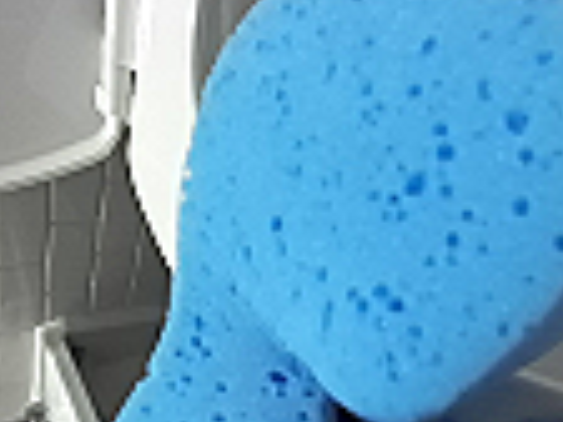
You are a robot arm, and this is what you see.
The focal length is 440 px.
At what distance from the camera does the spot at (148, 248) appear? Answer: Close to 0.867 m.
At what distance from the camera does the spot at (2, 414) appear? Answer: Close to 0.912 m.
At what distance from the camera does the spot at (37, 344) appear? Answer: Close to 0.847 m.
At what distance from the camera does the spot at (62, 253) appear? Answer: Close to 0.767 m.
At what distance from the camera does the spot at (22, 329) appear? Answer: Close to 0.814 m.
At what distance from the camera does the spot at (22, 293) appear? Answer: Close to 0.770 m.
